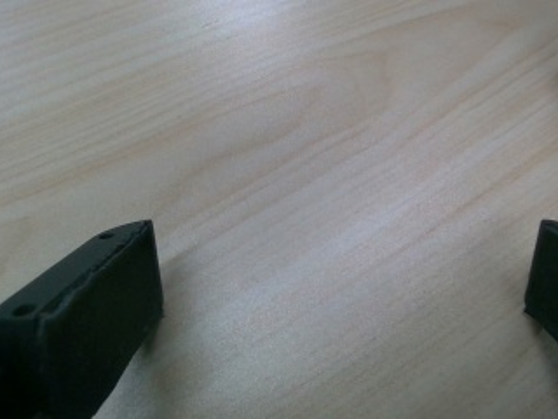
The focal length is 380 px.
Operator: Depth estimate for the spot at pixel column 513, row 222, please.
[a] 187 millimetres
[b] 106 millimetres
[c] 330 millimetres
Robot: b
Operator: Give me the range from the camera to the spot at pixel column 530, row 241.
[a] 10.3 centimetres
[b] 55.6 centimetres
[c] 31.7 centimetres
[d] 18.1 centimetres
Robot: a
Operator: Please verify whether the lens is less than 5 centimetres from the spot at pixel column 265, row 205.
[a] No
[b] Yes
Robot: a
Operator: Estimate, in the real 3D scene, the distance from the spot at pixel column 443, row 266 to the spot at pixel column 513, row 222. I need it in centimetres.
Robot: 2.6 centimetres
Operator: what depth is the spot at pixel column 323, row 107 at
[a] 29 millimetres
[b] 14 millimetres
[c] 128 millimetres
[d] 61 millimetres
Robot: c
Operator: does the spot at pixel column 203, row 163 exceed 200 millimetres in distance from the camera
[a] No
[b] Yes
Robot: a
